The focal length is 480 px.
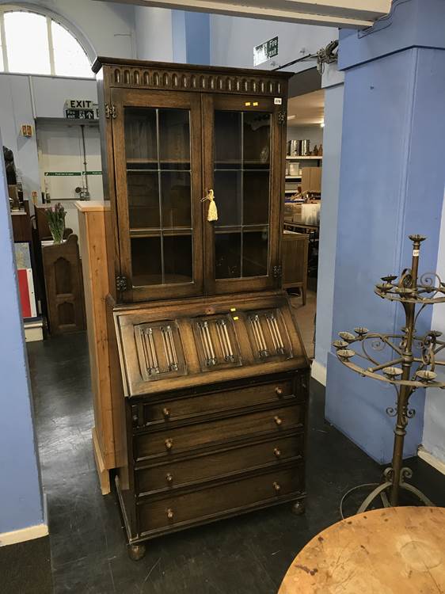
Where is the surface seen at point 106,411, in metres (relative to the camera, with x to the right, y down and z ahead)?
(-0.59, 0.59, 2.45)

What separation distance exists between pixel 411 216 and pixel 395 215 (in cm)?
8

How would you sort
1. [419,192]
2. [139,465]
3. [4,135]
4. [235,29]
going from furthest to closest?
[4,135], [235,29], [419,192], [139,465]

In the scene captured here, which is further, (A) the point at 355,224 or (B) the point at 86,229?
(A) the point at 355,224

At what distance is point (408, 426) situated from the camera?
2.75 meters

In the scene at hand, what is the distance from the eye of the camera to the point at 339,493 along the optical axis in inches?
99.0

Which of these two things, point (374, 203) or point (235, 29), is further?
point (235, 29)

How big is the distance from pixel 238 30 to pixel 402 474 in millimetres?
3930

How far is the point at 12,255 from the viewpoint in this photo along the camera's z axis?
78.0 inches

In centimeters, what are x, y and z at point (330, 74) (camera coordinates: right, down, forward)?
(73, -151, 325)

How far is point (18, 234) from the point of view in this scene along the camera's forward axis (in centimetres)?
451

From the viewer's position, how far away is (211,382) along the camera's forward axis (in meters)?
2.06

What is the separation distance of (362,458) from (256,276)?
1330 mm

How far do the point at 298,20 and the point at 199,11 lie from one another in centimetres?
48

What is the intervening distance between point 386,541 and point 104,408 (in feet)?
4.98

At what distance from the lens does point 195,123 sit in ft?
6.75

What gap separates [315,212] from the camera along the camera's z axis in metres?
6.58

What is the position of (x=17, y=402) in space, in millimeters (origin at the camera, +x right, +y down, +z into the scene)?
(-899, 464, 2100)

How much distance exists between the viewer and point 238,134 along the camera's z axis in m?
2.21

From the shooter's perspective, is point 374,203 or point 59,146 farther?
point 59,146

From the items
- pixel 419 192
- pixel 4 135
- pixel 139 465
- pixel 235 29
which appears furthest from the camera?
pixel 4 135

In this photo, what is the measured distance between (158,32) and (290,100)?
179cm

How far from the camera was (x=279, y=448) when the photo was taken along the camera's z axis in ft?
7.45
